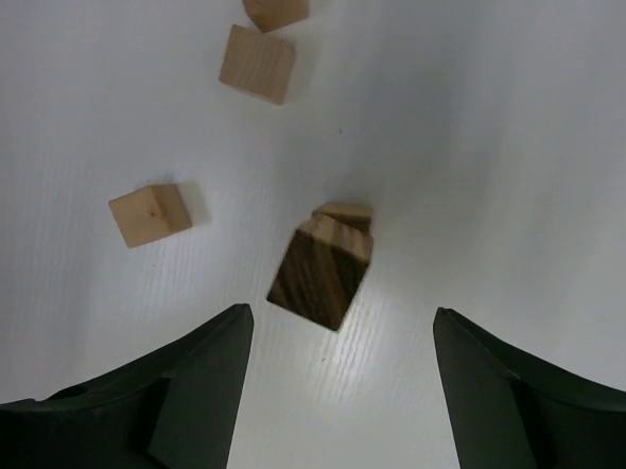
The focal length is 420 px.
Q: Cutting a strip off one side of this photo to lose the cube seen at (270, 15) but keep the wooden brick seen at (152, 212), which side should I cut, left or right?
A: right
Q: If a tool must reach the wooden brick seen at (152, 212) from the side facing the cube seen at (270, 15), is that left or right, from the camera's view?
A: right
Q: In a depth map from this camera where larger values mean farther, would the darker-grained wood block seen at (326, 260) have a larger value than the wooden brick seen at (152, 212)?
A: no
